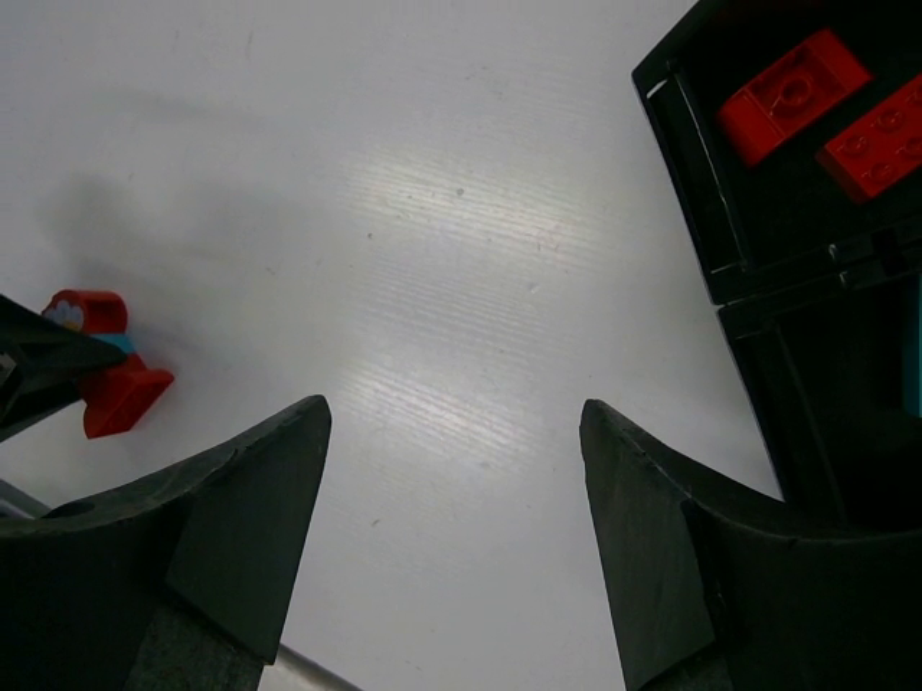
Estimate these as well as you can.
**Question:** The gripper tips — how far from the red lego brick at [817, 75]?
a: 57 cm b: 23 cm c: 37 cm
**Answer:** b

